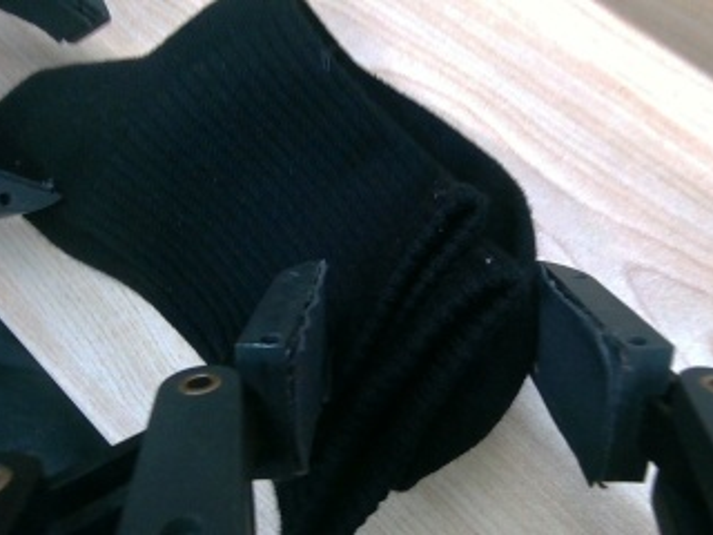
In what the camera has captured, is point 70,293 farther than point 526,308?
Yes

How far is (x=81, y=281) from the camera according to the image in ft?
0.502

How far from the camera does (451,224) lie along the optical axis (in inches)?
3.75

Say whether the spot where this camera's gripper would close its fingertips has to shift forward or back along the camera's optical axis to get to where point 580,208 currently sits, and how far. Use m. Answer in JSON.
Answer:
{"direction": "forward", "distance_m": 0.024}

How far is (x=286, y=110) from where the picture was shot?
106 millimetres

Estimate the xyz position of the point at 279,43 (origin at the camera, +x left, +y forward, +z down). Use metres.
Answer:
(0.016, 0.102, -0.047)

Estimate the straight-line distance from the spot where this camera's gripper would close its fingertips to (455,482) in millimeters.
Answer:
54

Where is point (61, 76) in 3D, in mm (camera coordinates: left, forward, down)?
(68, 116, -44)

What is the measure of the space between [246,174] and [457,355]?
0.061 m

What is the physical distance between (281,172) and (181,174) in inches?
0.91

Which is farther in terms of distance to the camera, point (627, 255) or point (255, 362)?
point (627, 255)

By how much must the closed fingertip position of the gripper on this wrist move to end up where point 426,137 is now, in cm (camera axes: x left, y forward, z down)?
(-0.1, 0.2, -3.7)

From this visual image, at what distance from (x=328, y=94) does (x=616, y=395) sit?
7.9cm

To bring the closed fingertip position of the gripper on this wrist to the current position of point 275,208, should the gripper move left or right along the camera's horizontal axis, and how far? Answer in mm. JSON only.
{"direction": "left", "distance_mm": 34}

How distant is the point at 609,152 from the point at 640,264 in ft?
0.111

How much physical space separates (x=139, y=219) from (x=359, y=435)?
71 mm

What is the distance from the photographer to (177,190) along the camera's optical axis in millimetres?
113

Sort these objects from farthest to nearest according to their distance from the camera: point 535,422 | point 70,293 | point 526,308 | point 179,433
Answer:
point 70,293, point 535,422, point 526,308, point 179,433

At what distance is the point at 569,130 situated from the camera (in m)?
0.140

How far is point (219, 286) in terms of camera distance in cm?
11.6

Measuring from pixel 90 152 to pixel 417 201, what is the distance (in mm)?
77

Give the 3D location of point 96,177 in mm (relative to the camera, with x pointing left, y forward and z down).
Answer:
(60, 115, -21)

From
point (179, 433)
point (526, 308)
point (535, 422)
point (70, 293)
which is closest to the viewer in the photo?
point (179, 433)

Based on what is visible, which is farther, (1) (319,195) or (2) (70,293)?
(2) (70,293)

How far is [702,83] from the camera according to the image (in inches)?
5.38

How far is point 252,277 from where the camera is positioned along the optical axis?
0.114 meters

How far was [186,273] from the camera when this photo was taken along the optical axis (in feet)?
0.387
